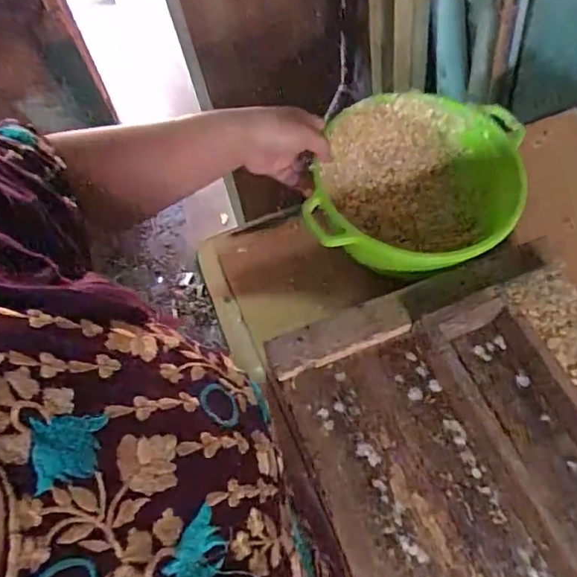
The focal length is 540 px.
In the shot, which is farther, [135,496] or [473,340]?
[473,340]

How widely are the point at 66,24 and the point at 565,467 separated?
144.6 centimetres

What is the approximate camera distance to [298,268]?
1.933 ft

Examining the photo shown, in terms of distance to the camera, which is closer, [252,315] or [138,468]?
[138,468]

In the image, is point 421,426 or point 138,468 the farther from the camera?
point 421,426

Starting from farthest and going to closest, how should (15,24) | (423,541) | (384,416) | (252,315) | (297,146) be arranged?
1. (15,24)
2. (252,315)
3. (297,146)
4. (384,416)
5. (423,541)

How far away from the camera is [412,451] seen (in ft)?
1.50

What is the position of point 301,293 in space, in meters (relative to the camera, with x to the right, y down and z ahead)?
(0.014, 0.005, 0.579)

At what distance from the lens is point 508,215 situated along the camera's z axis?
1.613ft

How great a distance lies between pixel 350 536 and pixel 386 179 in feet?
1.27

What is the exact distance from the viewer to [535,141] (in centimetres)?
67.2

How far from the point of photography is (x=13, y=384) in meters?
0.20

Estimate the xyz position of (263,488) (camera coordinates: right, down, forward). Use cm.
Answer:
(-1.1, 9.0, 25.0)

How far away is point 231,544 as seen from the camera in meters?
0.22

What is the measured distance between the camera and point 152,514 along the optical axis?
206mm

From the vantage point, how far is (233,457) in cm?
24.2

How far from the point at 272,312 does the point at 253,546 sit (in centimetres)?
35.5

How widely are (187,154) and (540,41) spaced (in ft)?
2.92

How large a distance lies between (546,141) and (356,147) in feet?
0.86

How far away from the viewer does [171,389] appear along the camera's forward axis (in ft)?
0.80

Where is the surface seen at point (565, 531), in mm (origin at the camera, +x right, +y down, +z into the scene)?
(217, 189, 427)

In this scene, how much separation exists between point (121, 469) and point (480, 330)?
380 mm

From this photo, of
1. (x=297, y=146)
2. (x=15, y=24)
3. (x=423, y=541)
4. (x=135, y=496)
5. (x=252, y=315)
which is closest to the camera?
(x=135, y=496)
